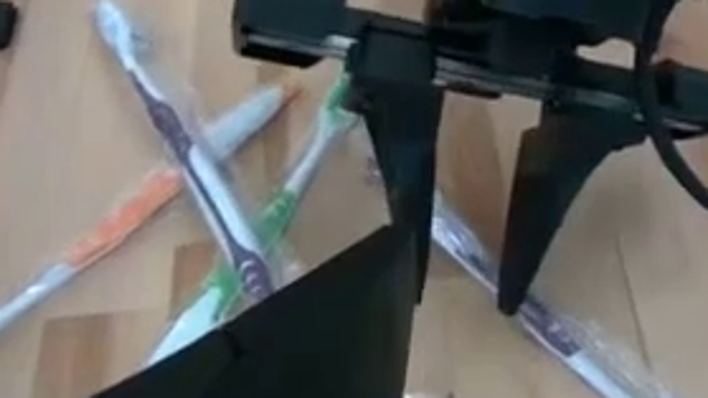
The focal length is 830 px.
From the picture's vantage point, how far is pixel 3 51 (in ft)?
1.34

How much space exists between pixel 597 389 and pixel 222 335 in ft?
0.83

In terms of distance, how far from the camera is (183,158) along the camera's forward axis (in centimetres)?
35.8

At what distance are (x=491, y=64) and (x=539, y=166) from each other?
41 millimetres

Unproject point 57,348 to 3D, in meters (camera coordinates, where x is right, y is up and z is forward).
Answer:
(-0.103, -0.052, 0.327)

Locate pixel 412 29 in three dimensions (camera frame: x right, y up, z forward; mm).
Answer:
(19, 55, 266)

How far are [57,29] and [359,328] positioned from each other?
0.37 m

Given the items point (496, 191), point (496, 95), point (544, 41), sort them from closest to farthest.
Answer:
point (544, 41), point (496, 95), point (496, 191)

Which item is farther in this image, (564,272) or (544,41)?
(564,272)

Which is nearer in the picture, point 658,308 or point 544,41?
point 544,41

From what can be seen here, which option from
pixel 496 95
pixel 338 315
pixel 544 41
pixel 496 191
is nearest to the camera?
pixel 338 315

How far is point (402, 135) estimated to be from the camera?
10.74 inches

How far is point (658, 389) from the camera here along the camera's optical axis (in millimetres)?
301

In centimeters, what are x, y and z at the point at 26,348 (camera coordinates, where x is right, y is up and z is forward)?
(-11.3, -5.2, 32.8)

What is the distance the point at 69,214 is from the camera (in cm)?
35.8

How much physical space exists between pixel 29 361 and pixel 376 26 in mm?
174

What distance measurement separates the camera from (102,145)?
14.83 inches

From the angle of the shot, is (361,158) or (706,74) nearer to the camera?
(706,74)

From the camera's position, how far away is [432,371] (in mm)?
312

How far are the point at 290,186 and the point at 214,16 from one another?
110mm

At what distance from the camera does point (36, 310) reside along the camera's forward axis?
336 mm

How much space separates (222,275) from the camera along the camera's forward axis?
0.34 meters

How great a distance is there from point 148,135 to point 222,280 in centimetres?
8.1
